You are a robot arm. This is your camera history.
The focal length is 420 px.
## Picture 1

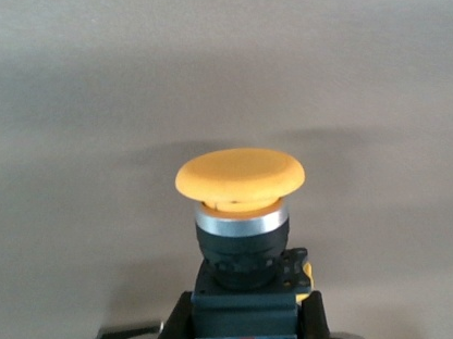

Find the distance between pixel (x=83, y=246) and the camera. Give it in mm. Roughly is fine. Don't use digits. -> two hundred eleven millimetres
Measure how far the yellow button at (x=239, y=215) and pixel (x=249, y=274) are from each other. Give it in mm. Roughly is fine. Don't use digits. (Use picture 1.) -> twenty millimetres
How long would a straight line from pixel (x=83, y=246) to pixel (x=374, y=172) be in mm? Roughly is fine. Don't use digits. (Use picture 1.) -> one hundred forty-one millimetres
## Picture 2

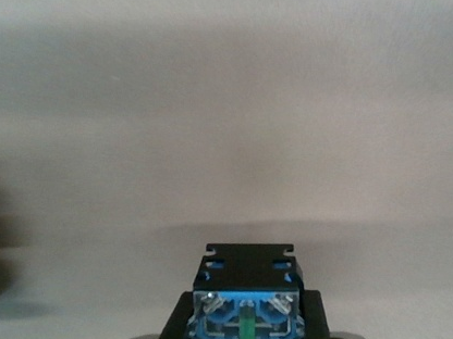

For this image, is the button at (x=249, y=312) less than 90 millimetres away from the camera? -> no
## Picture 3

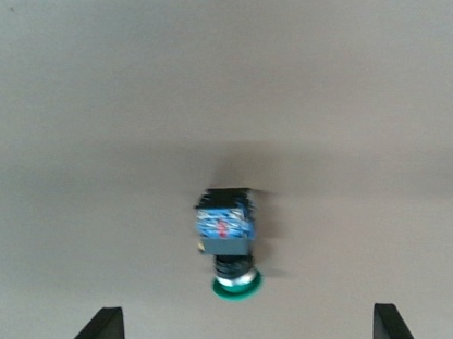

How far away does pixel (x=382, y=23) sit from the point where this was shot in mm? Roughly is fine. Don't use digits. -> two hundred twenty-eight millimetres
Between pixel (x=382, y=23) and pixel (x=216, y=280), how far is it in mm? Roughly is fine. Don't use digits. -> two hundred fourteen millimetres
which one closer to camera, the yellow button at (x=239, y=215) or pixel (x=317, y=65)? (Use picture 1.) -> the yellow button at (x=239, y=215)
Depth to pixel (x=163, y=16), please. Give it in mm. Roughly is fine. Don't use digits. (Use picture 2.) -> one hundred forty-eight millimetres
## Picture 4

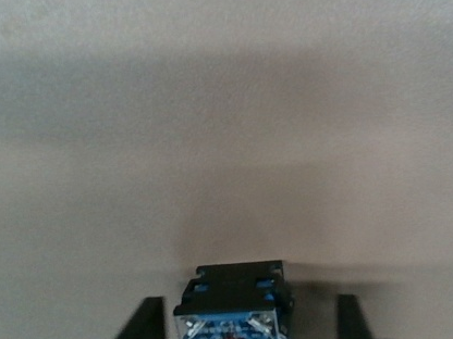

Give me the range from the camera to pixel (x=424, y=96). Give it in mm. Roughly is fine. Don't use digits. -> one hundred twenty-four millimetres
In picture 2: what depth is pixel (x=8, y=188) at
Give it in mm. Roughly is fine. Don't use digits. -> one hundred eighty-one millimetres
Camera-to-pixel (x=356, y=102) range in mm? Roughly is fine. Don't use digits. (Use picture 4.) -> one hundred twenty-eight millimetres
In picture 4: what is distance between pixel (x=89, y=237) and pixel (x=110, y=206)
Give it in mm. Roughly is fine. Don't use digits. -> sixteen millimetres
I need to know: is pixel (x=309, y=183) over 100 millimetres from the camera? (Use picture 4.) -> yes
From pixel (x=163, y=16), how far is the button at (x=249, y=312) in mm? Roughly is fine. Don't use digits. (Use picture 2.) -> one hundred three millimetres
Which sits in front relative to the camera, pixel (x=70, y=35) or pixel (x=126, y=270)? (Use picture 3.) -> pixel (x=70, y=35)
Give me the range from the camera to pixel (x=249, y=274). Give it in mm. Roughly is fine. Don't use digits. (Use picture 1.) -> one hundred twenty-nine millimetres
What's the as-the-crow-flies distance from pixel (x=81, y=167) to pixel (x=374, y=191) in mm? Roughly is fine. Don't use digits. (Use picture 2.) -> one hundred eighteen millimetres
